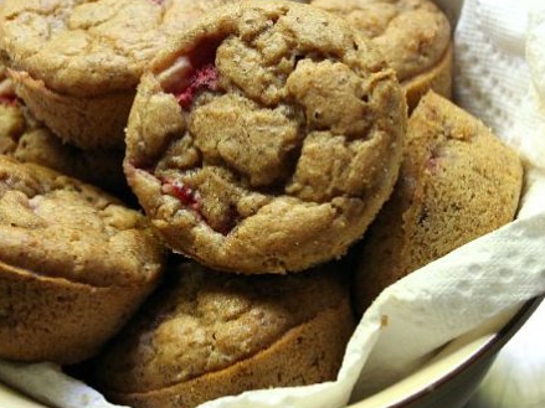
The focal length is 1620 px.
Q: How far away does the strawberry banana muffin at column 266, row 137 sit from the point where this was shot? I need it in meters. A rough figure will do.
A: 0.40
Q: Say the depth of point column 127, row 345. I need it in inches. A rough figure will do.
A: 16
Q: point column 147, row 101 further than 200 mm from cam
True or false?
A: True.
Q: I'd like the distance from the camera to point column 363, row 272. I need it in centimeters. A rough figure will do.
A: 41
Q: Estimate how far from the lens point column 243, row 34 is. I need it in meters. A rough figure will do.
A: 0.41
